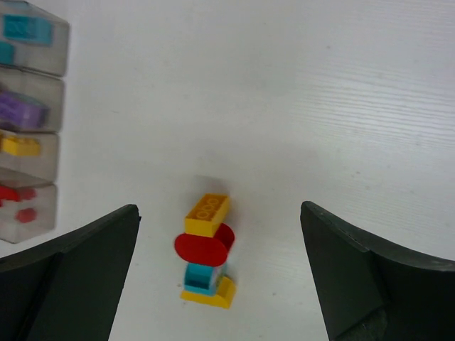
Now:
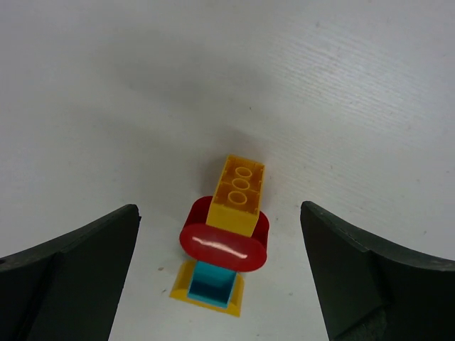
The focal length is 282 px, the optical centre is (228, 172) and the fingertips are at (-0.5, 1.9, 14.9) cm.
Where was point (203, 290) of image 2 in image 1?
[194, 283]
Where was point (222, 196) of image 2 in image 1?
[193, 214]
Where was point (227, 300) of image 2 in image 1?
[209, 289]
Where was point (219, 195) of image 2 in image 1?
[191, 214]
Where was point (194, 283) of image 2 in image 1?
[189, 280]
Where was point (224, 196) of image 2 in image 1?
[194, 214]
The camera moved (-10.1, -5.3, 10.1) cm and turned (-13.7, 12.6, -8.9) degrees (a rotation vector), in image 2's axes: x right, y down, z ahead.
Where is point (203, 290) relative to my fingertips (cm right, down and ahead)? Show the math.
Same point in image 1: (194, 283)
Lens distortion: small
Corrected for the turn = (194, 283) rotated by (13.7, -12.6, 8.9) degrees = (121, 203)
Shift in y = 203 - 290 = -87 px
Pixels from centre = 203 - 172 = 31 px
Depth = (focal length × move down - pixels from centre × move ahead) / shift = (282 × (-5.3) - 31 × 10.1) / (-87) = (-1494.6 - 313.1) / (-87) = -1807.7 / (-87) = 20.8 cm
Right of the camera = (x - centre x) × depth / focal length = (203 - 228) × 20.8 / 282 = -1.8 cm
Down from the camera = (y - centre y) × depth / focal length = (290 - 172) × 20.8 / 282 = 8.7 cm
Offset = (right, down, depth) - fingertips = (-1.8, 8.7, 20.8) - (-0.5, 1.9, 14.9) = (-1.3, 6.8, 5.9) cm
Is that point where the fingertips would close? no
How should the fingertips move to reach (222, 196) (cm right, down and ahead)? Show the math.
Same point in image 1: (193, 214)
Lens distortion: small
Corrected for the turn = (193, 214) rotated by (13.7, -12.6, 8.9) degrees = (126, 135)
Shift in x = 126 - 222 = -96 px
Pixels from centre = 126 - 228 = -102 px
Depth = (focal length × move right - pixels from centre × move ahead) / shift = (282 × (-10.1) - (-102) × 10.1) / (-96) = (-2848.2 - (-1030.2)) / (-96) = -1818 / (-96) = 18.9 cm
Right of the camera = (x - centre x) × depth / focal length = (222 - 228) × 18.9 / 282 = -0.4 cm
Down from the camera = (y - centre y) × depth / focal length = (196 - 172) × 18.9 / 282 = 1.6 cm
Offset = (right, down, depth) - fingertips = (-0.4, 1.6, 18.9) - (-0.5, 1.9, 14.9) = (0.1, -0.3, 4.0) cm
Is that point where the fingertips would close? no
